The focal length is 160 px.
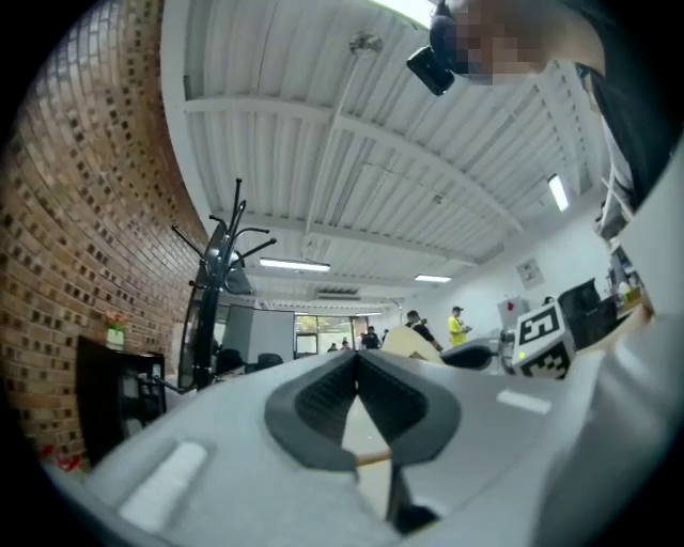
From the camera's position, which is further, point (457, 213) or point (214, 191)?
point (457, 213)

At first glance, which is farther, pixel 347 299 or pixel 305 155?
pixel 347 299

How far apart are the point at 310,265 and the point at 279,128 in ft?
5.888

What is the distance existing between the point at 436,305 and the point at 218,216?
17.319 ft

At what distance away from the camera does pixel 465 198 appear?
1.836m

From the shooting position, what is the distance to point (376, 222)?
2.272 m

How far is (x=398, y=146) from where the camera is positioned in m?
1.134

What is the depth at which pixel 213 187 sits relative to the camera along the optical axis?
1.416 m

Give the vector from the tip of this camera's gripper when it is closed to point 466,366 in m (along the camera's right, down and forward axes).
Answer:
(0.185, 0.102, 0.095)

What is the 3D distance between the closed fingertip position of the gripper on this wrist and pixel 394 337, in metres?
0.106

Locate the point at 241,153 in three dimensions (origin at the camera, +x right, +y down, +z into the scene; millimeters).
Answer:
(-1040, -1154, 1178)

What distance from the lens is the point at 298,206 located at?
190.8 cm

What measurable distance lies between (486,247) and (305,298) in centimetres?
461.7

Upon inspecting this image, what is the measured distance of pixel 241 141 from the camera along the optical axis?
107.8 cm

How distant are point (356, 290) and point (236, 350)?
334.6 cm

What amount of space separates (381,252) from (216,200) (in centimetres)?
273.6

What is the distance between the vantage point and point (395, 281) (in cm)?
417.7

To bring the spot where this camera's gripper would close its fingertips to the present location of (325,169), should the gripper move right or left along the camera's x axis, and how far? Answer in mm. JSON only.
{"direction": "left", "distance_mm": 246}

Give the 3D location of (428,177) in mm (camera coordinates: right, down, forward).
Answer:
(925, -1097, 1604)

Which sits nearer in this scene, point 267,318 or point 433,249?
point 267,318

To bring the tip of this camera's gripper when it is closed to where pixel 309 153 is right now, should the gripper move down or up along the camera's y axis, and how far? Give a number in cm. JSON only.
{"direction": "up", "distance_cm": 120.3}

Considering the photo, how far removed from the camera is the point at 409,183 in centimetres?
168.1

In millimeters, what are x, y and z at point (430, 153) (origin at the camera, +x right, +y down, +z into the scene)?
(771, -1123, 1219)

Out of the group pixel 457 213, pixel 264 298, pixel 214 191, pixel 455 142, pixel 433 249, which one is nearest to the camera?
pixel 455 142

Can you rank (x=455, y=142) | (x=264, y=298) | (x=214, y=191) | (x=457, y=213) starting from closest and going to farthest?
(x=455, y=142) < (x=214, y=191) < (x=457, y=213) < (x=264, y=298)

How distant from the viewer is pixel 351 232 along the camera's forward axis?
233.1 cm

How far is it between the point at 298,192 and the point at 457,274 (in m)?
4.215
